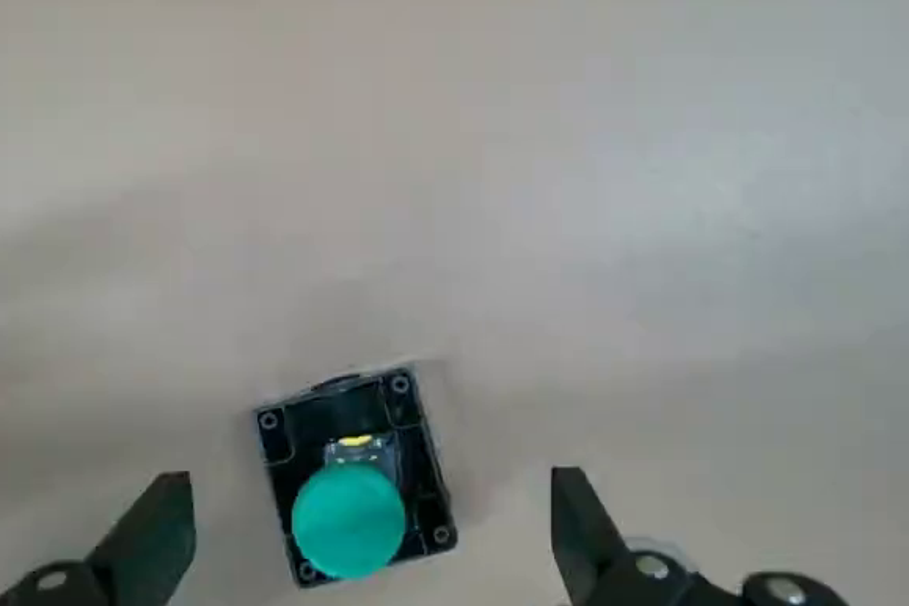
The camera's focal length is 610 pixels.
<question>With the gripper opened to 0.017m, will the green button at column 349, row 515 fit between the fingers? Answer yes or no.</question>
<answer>No</answer>
